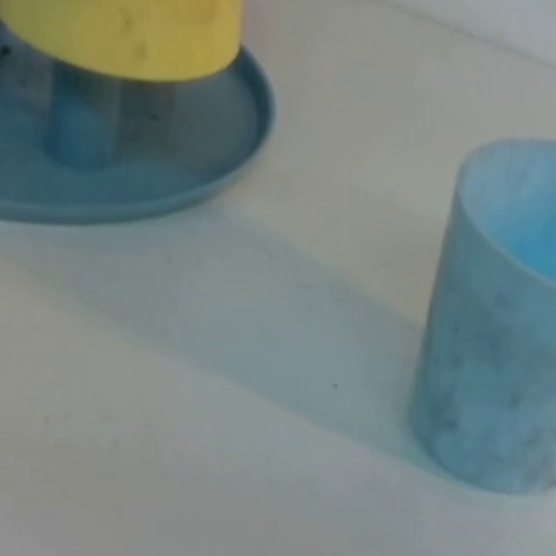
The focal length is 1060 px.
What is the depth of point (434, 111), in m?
0.471
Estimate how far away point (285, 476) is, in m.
0.296
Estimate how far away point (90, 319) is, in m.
0.319
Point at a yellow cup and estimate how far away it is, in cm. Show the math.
Pixel: (147, 21)
Endpoints: (4, 20), (238, 20)
Apparent size = 238 - 4 = 234 px
True size: about 6.8 cm
Depth = focal length * true size / apparent size = 1060 * 6.8 / 234 = 30.8 cm
